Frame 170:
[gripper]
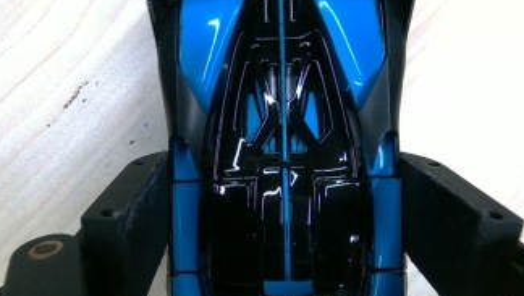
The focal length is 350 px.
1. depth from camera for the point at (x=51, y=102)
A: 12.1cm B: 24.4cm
A
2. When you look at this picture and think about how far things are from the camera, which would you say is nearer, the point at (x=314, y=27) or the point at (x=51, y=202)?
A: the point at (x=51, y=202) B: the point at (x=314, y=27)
B
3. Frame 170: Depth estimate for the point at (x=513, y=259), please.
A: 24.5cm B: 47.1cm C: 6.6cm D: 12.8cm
C
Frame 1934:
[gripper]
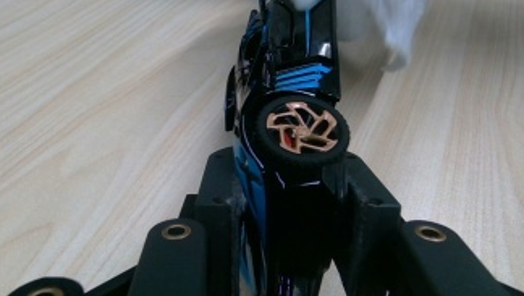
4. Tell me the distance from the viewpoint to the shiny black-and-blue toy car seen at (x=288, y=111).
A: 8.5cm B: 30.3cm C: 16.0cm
A
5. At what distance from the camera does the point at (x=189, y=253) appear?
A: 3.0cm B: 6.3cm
B
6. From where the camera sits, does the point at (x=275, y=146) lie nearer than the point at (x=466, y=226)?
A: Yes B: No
A
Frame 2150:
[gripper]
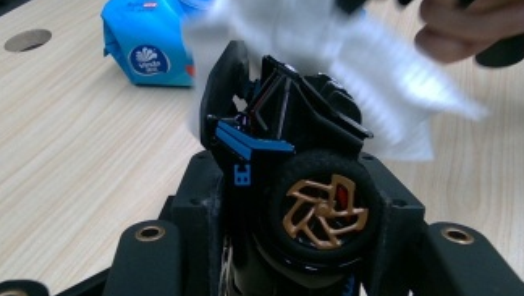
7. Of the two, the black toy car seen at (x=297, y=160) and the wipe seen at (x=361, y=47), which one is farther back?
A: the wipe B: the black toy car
A
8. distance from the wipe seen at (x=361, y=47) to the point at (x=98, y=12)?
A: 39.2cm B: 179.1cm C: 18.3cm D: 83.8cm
A
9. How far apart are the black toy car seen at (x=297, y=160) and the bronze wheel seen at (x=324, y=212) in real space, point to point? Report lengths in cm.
1.3cm.
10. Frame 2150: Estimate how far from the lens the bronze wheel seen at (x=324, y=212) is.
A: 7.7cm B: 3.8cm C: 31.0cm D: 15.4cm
A
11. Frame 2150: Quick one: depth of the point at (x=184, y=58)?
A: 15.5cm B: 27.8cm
B
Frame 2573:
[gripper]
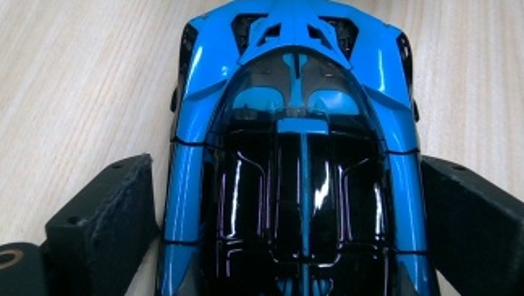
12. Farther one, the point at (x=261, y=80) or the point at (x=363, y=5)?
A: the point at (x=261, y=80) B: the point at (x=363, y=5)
B
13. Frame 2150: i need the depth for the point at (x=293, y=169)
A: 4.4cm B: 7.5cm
B
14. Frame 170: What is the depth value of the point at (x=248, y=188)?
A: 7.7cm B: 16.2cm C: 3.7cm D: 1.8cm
A
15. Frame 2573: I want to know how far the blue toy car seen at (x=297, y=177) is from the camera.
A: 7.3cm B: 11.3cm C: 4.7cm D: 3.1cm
A
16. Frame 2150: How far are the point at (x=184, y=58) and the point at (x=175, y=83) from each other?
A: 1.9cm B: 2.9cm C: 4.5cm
B
